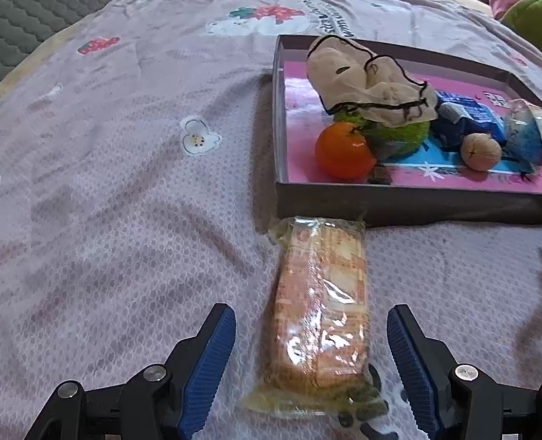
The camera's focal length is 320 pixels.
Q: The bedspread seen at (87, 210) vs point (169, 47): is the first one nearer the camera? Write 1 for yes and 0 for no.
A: 1
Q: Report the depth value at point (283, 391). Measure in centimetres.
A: 10.9 centimetres.
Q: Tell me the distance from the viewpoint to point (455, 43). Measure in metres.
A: Its depth is about 0.397 metres.
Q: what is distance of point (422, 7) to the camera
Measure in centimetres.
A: I'd say 52.7 centimetres.
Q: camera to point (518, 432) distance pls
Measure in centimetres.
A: 5.1 centimetres or so.
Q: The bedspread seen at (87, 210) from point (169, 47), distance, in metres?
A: Roughly 0.266 metres.
